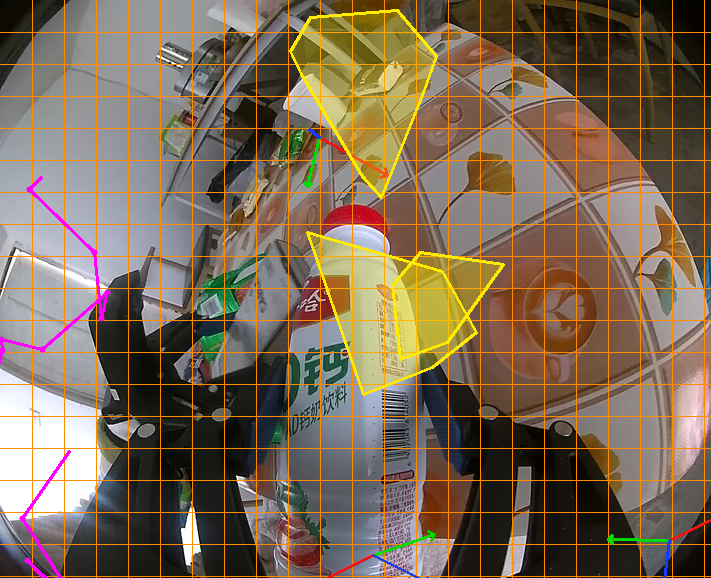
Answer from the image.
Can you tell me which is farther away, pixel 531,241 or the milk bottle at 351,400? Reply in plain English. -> Between the milk bottle at 351,400 and pixel 531,241, the one that lies farther from the camera is pixel 531,241.
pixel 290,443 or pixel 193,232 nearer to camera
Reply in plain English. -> Between pixel 290,443 and pixel 193,232, the one more in the foreground is pixel 290,443.
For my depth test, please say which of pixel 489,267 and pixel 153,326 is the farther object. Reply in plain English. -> Of the pair pixel 489,267 and pixel 153,326, the one farther out is pixel 153,326.
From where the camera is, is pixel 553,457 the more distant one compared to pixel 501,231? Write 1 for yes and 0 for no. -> 0
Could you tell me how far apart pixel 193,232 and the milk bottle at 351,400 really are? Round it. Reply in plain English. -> Going straight from pixel 193,232 to the milk bottle at 351,400 covers 213 cm.
